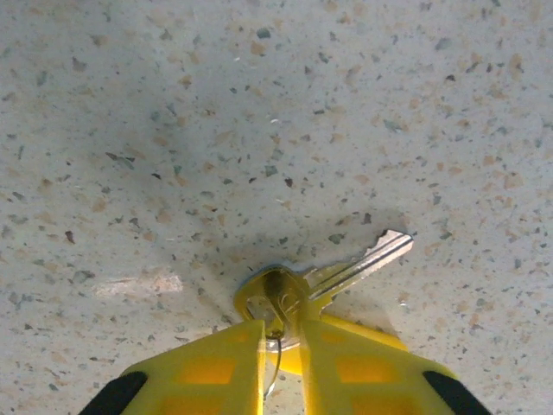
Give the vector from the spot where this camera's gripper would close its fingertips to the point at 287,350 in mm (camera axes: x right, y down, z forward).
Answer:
(2, 9, 12)

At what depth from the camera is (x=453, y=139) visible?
0.286 ft

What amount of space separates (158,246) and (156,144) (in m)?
0.03

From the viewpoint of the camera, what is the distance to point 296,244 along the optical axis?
9.4 centimetres

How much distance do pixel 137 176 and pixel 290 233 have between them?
4.2 cm

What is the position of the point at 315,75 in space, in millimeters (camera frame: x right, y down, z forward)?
(9, -32, 80)

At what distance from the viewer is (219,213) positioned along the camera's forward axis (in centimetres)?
9.0

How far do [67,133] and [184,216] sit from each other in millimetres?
34

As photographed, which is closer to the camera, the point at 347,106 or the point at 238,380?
the point at 238,380

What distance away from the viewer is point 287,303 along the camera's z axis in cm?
9.9

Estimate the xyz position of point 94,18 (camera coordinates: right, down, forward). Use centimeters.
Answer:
(-4.0, -4.2, 7.3)

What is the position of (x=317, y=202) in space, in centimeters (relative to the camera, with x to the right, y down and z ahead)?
(1.1, -0.2, 9.0)

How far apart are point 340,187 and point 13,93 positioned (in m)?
0.08

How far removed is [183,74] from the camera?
78 millimetres

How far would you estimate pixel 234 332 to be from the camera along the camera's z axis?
0.268 ft

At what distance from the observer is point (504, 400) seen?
119mm

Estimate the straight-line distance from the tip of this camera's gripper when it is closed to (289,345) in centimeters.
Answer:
1.4

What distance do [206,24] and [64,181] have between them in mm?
52

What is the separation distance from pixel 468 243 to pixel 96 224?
4.08 inches

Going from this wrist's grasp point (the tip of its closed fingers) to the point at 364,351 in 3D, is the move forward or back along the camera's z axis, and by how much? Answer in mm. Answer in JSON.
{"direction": "back", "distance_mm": 22}

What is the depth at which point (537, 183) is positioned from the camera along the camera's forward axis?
3.65 inches

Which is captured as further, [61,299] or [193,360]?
[61,299]

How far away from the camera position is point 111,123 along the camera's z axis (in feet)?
0.26

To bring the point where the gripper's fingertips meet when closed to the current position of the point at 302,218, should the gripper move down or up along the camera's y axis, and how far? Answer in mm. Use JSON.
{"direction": "up", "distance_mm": 33}

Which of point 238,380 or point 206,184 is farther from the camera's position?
point 206,184
